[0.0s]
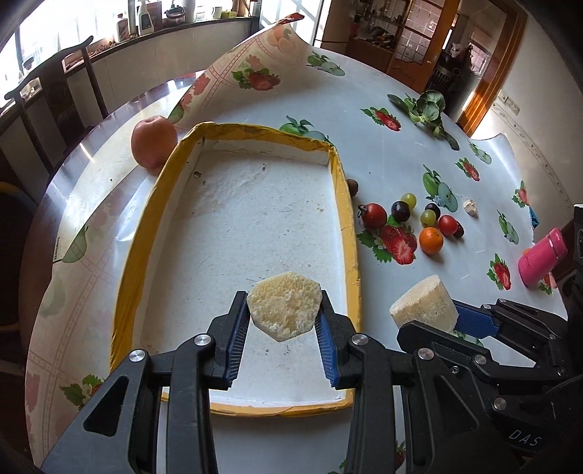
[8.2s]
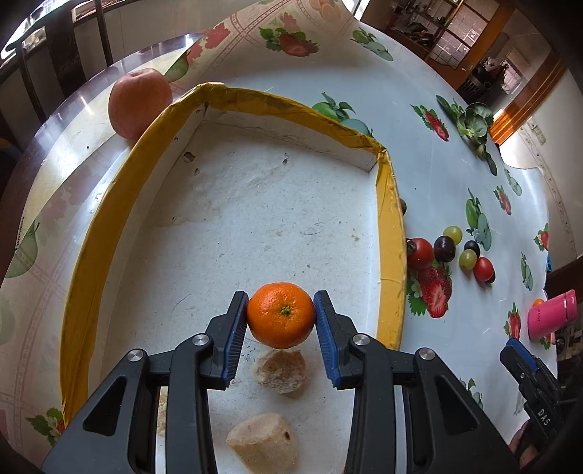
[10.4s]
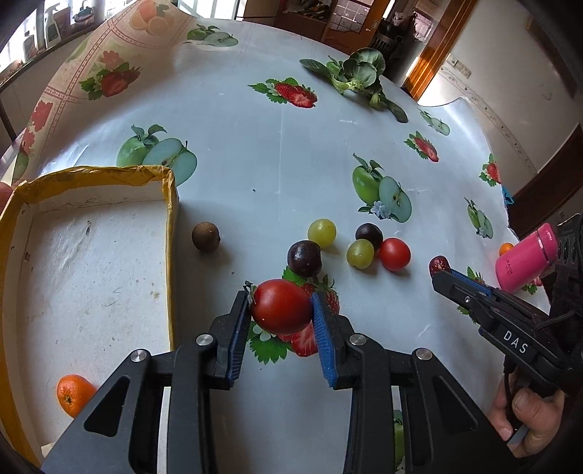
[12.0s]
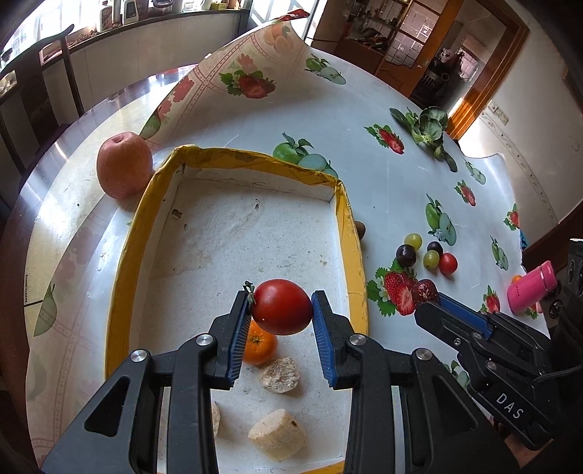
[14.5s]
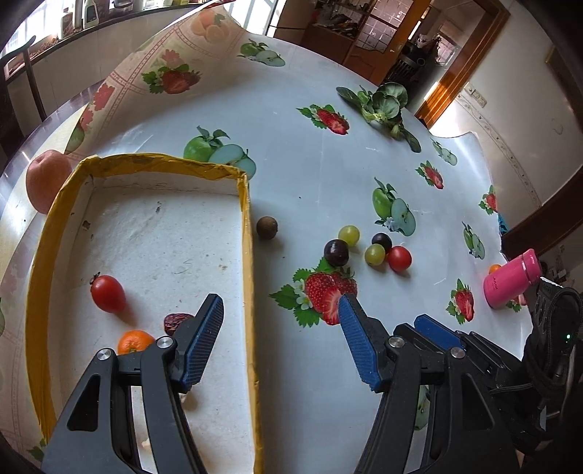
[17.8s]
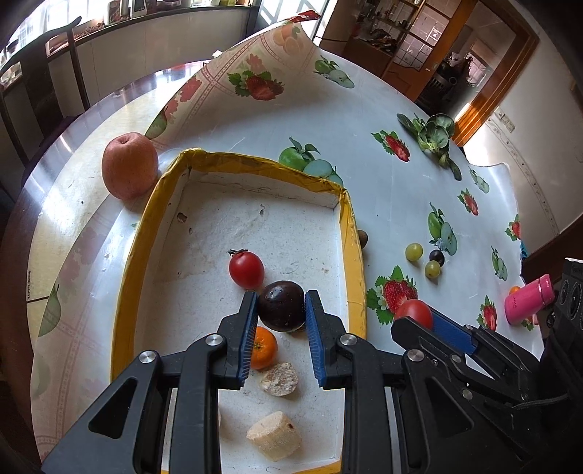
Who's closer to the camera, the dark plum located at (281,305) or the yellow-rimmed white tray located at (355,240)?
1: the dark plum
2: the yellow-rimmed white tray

1

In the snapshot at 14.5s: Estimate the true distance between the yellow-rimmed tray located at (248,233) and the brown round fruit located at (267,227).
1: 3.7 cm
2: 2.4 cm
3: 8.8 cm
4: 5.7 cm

1

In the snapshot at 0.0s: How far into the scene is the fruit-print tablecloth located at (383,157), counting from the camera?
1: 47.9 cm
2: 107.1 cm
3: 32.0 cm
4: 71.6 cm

3

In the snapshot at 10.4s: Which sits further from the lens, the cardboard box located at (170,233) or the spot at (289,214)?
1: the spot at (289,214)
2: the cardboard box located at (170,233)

1

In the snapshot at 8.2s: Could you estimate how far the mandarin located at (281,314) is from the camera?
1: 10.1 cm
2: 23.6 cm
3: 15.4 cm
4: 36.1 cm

1

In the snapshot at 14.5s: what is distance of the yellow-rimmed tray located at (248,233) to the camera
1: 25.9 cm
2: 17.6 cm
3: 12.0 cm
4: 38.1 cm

2

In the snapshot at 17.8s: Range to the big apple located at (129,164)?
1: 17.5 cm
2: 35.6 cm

1

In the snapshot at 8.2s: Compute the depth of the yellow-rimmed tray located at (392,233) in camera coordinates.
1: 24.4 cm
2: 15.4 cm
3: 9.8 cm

2

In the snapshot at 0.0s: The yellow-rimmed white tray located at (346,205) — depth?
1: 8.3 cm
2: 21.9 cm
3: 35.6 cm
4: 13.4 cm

2

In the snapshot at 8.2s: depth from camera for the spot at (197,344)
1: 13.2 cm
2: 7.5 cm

2

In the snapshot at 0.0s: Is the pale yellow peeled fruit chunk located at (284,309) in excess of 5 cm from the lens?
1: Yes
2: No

1

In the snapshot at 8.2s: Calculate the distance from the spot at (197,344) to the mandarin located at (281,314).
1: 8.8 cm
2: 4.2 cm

2

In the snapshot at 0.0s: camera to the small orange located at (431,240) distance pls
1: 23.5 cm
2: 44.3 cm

1

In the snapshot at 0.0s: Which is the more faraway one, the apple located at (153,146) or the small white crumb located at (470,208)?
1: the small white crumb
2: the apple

1

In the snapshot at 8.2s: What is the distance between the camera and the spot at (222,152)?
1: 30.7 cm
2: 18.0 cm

2

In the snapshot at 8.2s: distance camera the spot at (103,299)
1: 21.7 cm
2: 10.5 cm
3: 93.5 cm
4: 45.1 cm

2

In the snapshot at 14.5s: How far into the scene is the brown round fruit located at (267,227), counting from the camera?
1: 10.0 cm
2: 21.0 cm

2

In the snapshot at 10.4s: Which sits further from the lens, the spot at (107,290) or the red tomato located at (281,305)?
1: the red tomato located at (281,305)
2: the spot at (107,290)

2

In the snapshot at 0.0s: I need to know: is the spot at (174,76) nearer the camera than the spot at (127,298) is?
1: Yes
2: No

2

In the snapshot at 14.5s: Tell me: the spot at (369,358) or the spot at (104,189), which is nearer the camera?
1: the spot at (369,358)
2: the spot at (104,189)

1

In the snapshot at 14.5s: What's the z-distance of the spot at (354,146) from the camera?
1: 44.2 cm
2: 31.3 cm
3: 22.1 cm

2

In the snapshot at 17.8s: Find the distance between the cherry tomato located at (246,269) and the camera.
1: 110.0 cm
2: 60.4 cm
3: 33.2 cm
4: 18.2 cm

4

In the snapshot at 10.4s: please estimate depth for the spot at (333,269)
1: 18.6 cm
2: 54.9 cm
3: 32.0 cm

1

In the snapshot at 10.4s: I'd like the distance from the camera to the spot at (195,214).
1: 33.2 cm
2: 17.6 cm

2

